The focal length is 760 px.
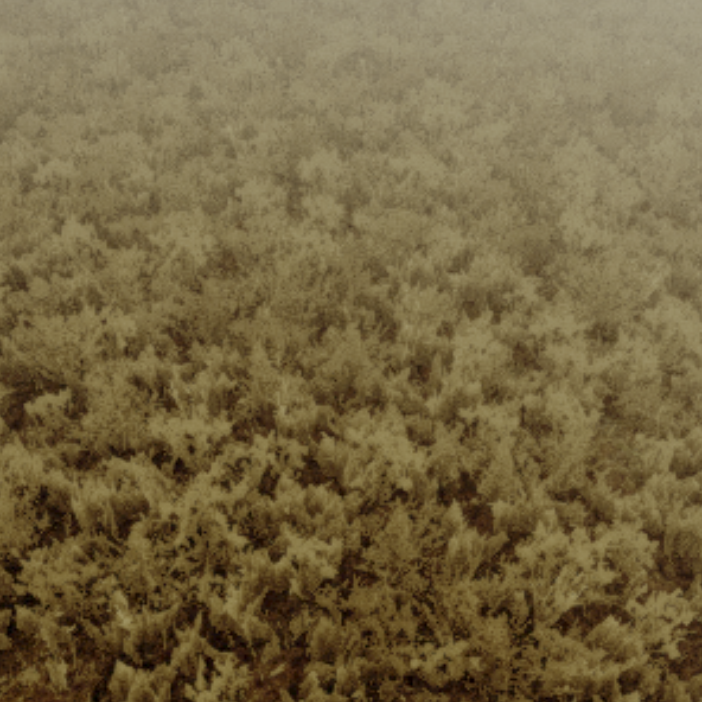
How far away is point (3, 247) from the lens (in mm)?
7354

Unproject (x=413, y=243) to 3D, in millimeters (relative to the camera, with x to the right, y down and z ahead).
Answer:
(601, -1049, 7536)

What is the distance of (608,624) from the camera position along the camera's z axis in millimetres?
4483

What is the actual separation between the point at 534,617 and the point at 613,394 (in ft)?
7.47

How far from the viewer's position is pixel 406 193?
8.44 m

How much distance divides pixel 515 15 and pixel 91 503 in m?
11.3

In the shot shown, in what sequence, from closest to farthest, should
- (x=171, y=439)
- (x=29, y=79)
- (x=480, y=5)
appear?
(x=171, y=439) < (x=29, y=79) < (x=480, y=5)

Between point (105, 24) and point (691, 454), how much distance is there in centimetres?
1071

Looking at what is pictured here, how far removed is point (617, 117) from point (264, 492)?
24.4ft

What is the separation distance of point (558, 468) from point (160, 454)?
118 inches

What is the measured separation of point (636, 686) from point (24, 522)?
12.8 ft

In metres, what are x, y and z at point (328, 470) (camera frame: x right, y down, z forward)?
(-0.18, 0.91, 5.65)

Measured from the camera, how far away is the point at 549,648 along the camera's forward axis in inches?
174

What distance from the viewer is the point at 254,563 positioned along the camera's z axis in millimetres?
4606

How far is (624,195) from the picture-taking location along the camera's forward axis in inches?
335

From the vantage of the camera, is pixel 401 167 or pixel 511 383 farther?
pixel 401 167

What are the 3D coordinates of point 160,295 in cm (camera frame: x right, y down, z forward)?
(-178, -51, 697)

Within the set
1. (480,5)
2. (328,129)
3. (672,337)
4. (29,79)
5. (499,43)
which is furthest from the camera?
(480,5)

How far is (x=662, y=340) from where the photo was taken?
6.70 metres

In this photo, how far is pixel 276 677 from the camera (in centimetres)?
447

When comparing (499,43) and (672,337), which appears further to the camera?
(499,43)

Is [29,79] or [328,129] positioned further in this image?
[29,79]

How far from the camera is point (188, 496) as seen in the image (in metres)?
4.63
